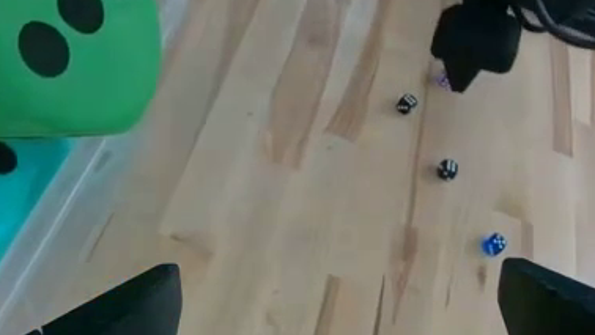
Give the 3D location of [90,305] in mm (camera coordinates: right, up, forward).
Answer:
(-34, -22, 82)

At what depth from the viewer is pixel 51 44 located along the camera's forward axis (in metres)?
0.16

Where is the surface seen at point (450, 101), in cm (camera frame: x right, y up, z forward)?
(15.3, 6.6, 51.6)

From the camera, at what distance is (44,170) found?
8.90 inches

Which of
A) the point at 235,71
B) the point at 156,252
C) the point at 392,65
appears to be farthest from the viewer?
the point at 392,65

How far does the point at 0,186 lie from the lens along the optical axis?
21.0 cm

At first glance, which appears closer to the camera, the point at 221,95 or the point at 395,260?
the point at 395,260

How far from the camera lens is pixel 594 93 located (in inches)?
22.86

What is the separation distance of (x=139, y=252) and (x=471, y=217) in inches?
11.03

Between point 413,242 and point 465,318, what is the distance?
7.2cm

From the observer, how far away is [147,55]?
191 millimetres

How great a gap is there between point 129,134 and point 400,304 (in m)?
0.25

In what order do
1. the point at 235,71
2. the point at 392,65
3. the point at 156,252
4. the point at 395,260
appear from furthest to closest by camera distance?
the point at 392,65 → the point at 235,71 → the point at 395,260 → the point at 156,252

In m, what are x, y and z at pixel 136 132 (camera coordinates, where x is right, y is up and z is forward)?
(-0.128, 0.027, 0.411)

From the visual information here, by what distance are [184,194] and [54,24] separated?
24.5 centimetres

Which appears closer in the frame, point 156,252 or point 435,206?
point 156,252

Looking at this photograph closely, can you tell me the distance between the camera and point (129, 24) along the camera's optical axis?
0.18 m

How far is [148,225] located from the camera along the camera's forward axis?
37.4 cm

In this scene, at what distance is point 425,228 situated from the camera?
43.1cm

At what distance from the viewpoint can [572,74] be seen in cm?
58.7

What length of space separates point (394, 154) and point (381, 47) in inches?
5.07

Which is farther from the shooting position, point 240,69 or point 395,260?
point 240,69

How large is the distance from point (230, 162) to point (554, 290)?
34.7 cm
